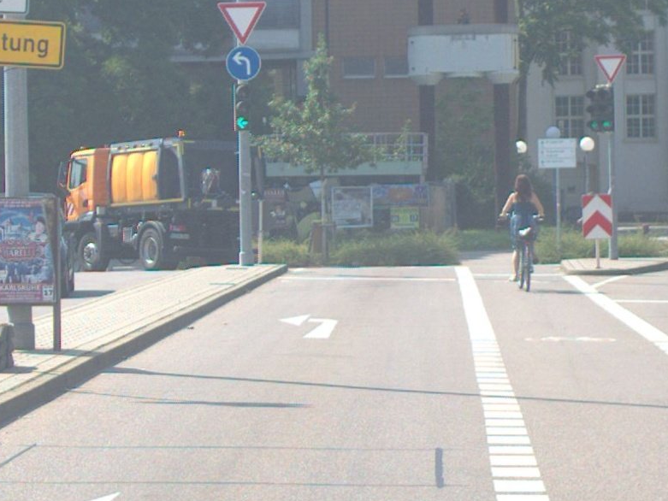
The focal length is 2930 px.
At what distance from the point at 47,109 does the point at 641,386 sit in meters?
5.42

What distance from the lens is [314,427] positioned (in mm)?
18556

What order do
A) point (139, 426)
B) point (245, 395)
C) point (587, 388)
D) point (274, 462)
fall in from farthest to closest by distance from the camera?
point (587, 388) → point (245, 395) → point (139, 426) → point (274, 462)

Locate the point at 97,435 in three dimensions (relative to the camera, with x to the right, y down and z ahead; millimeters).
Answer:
(-1435, 1122, 17806)

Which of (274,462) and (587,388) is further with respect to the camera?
(587,388)

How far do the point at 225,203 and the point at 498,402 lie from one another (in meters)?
46.4

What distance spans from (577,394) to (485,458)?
5664 mm

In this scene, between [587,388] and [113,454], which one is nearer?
[113,454]

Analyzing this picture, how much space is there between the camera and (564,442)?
696 inches

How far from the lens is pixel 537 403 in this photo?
20.9 m

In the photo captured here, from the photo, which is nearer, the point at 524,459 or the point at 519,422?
the point at 524,459

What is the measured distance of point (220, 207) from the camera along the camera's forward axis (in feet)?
223

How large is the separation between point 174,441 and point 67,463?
4.60 ft

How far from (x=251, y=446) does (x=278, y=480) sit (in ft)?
6.64

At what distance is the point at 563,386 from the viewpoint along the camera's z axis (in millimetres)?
22770

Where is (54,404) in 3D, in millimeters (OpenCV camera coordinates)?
(-1870, 1025, 19562)

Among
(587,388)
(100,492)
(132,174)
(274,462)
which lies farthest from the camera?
(132,174)

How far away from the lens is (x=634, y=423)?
19236 mm

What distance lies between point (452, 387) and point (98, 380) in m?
2.72

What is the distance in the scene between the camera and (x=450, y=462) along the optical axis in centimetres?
1629

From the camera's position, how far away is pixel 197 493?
14203 millimetres

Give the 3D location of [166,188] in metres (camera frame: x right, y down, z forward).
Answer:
(-3.97, -1.45, 69.19)

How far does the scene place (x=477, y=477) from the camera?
1516 centimetres
